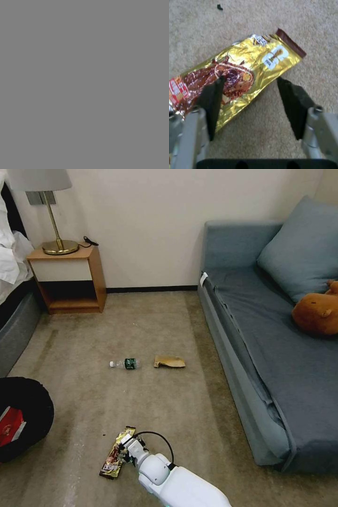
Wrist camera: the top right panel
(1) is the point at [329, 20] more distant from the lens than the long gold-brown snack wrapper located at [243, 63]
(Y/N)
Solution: Y
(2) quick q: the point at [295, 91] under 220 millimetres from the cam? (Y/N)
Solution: Y
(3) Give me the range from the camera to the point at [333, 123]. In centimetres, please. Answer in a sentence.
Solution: The point at [333, 123] sits 7.1 centimetres from the camera.
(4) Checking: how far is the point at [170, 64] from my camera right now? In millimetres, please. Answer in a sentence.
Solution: From where the picture was taken, the point at [170, 64] is about 133 millimetres away.
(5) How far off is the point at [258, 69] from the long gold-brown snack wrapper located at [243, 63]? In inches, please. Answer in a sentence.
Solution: A straight line from the long gold-brown snack wrapper located at [243, 63] to the point at [258, 69] would be 0.7 inches long.
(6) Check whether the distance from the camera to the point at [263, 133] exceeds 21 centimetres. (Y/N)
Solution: N
